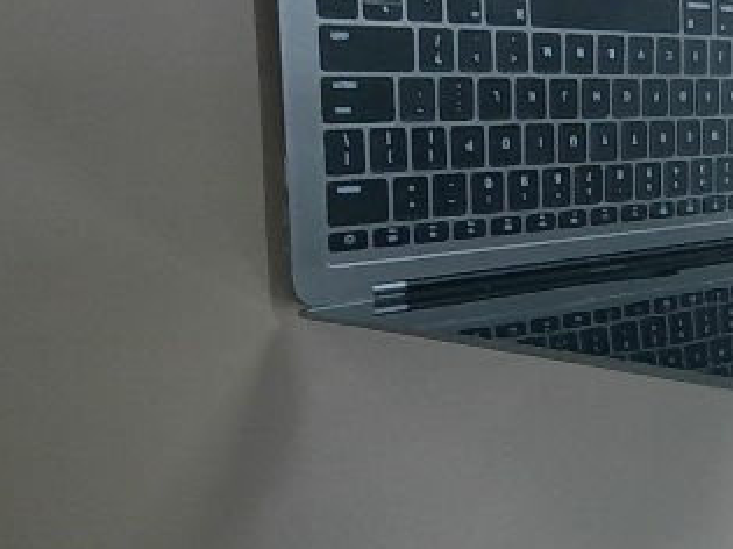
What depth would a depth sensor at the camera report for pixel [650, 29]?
47.6 cm.
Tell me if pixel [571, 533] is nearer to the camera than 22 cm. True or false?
False.
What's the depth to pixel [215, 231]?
37.4 cm.
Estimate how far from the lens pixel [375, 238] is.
40.1 cm.
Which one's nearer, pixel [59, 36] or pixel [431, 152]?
Pixel [59, 36].
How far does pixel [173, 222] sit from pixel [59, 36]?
6.9 cm.
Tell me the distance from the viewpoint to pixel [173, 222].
36.5 cm.
